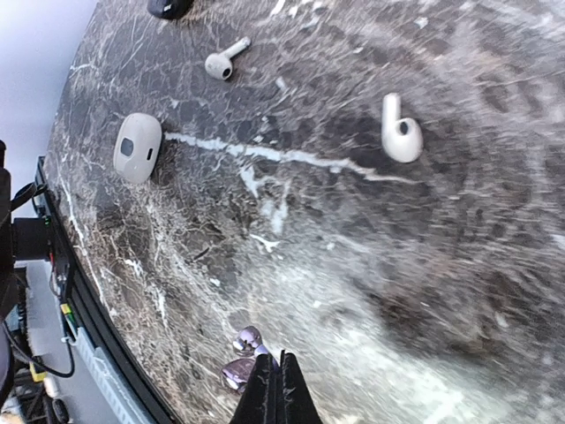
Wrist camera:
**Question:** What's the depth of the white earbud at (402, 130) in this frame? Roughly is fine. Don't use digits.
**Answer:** Eleven centimetres

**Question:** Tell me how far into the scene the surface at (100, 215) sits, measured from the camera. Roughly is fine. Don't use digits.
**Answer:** Twenty-eight centimetres

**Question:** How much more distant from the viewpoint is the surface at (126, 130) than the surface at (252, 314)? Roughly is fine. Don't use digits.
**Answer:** Four centimetres

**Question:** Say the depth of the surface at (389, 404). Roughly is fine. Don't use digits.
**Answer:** Twelve centimetres

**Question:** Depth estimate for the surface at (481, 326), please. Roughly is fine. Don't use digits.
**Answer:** Ten centimetres

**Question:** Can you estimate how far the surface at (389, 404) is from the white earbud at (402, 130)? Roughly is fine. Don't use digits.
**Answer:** Twelve centimetres

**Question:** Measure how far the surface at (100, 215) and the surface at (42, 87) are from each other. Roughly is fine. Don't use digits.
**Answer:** Thirty-five centimetres

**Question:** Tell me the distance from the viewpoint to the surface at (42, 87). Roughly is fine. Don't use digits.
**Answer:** Forty centimetres

